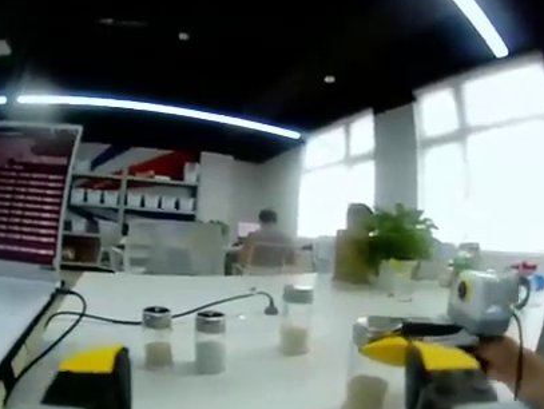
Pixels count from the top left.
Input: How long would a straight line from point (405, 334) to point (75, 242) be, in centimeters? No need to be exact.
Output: 542
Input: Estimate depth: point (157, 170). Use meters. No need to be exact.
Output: 5.11
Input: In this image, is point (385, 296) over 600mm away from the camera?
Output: yes
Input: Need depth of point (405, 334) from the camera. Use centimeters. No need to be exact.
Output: 27
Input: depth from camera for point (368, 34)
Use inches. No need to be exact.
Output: 87
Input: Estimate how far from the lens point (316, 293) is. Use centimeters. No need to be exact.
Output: 101
